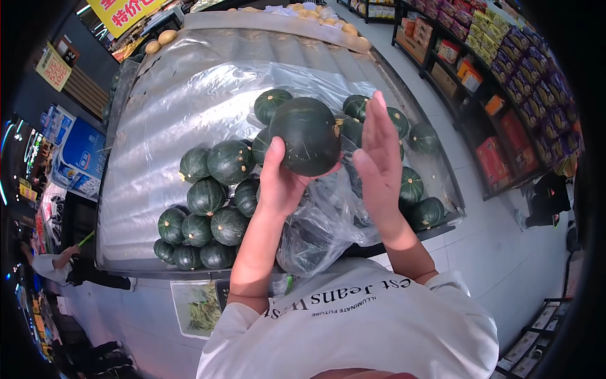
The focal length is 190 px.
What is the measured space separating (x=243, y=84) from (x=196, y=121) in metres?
0.159

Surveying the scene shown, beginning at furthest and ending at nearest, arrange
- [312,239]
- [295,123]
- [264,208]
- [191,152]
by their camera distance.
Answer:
[191,152] → [312,239] → [264,208] → [295,123]

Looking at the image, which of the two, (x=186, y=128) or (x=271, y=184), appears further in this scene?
(x=186, y=128)

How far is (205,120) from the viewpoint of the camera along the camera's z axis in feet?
1.454

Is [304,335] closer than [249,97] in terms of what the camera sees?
Yes

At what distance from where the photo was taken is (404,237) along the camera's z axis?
0.236 m

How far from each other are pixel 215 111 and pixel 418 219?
0.552 m

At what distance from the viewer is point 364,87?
1.755 feet

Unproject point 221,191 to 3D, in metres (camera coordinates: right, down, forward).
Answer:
(-0.159, -0.018, 0.414)

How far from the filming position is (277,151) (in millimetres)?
186

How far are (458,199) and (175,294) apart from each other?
5.350 ft

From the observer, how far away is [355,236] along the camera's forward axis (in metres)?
0.269

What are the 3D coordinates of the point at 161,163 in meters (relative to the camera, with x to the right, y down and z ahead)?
(-0.387, -0.108, 0.471)

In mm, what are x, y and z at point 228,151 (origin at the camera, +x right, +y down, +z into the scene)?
(-130, -99, 370)

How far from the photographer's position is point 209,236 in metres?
0.430

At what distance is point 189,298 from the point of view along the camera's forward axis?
3.687 ft

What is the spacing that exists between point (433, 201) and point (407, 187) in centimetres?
7.5

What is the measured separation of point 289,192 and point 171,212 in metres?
0.385

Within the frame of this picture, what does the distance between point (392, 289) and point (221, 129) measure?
1.623ft

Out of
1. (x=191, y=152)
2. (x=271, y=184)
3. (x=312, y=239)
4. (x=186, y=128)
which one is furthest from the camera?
(x=186, y=128)

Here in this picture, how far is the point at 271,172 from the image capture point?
20.4cm

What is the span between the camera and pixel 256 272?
306mm
